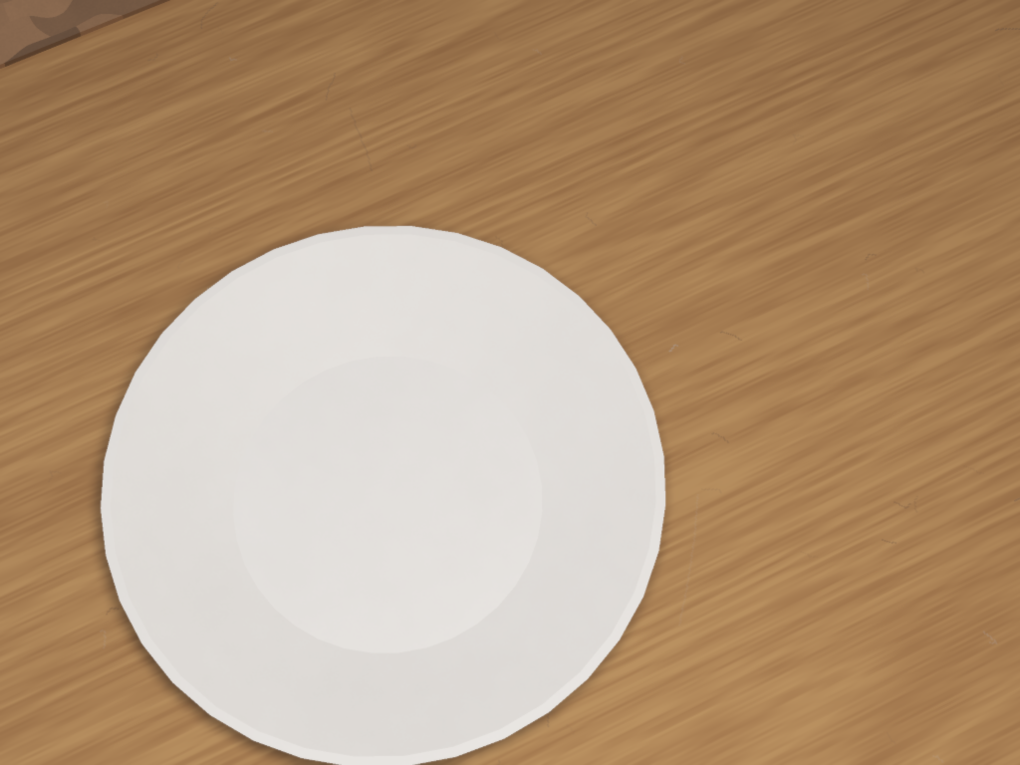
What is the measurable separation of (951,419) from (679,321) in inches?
3.75

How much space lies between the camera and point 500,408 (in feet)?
1.98

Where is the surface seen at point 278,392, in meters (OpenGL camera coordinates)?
(-0.076, -0.003, -0.604)

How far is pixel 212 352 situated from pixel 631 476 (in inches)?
5.58

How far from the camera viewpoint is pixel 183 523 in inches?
22.93

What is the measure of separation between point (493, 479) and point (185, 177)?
0.15 m

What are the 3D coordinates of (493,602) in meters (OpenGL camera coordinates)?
(-0.005, -0.070, -0.580)

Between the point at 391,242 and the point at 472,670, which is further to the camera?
the point at 391,242

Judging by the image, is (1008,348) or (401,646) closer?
(401,646)

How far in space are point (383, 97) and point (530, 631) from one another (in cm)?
20.1

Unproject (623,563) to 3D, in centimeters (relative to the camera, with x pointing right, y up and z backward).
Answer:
(3.5, -5.6, -56.8)

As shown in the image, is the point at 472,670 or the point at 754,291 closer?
the point at 472,670

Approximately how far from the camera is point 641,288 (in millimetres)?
621

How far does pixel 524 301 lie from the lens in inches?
23.60

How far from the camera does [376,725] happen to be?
55.4cm

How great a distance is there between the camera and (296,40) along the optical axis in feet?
2.15

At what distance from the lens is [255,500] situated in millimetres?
592

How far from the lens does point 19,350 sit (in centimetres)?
61.5

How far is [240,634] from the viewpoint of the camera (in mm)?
571

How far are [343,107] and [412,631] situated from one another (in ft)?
0.62

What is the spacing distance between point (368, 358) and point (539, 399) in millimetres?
59
